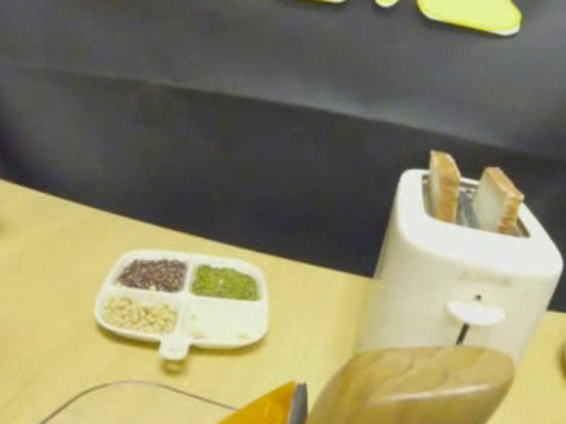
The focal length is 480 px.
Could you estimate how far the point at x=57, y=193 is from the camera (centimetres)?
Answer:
72.0cm
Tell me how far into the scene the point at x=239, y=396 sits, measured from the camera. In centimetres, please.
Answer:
31.8cm
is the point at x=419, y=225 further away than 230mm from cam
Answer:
yes
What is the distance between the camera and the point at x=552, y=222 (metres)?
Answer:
0.591m
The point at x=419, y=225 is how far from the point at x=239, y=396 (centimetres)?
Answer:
18.8cm
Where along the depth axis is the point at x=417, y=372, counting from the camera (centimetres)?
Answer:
7.6cm
